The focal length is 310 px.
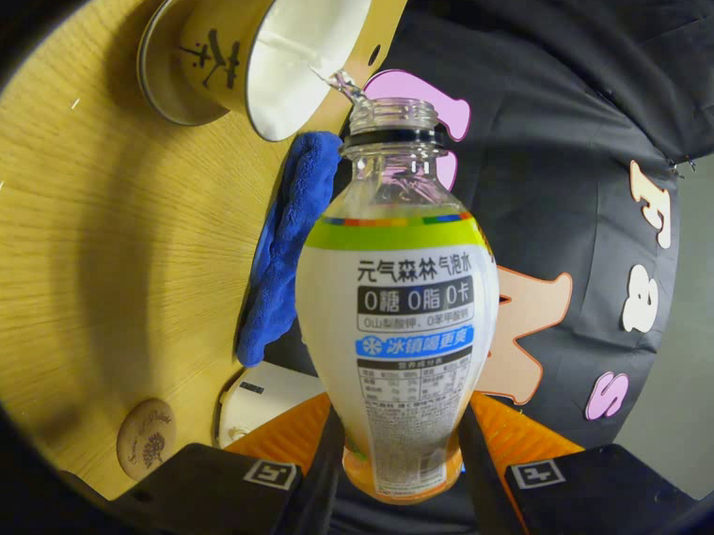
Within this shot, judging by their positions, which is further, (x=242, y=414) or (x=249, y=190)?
(x=242, y=414)

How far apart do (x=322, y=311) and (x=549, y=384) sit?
834 millimetres

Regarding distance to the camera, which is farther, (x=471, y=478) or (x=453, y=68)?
(x=453, y=68)

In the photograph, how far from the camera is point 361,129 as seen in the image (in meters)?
0.079

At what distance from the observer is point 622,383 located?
66.4 centimetres

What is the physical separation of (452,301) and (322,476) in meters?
0.070

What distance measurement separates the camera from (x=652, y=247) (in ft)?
1.893

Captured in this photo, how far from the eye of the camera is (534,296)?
62.5cm

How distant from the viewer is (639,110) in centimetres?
48.4

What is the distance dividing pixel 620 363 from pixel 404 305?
1.098 metres

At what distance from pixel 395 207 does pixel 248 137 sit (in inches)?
7.83

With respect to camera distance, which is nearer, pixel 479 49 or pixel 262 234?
pixel 262 234

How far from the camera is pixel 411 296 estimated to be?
64 millimetres

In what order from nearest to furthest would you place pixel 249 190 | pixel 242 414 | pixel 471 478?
1. pixel 471 478
2. pixel 249 190
3. pixel 242 414

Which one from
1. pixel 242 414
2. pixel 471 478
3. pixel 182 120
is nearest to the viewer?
pixel 471 478

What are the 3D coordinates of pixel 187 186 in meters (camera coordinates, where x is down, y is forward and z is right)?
(-0.055, 0.162, -0.108)

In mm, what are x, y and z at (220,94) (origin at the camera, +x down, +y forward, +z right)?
(-64, 78, -49)

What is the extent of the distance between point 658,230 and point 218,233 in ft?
3.485

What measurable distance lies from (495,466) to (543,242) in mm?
673

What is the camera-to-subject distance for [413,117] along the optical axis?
0.241 ft

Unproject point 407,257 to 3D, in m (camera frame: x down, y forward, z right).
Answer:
(-0.003, 0.065, 0.011)

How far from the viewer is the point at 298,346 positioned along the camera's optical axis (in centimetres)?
59.5

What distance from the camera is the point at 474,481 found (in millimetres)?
64
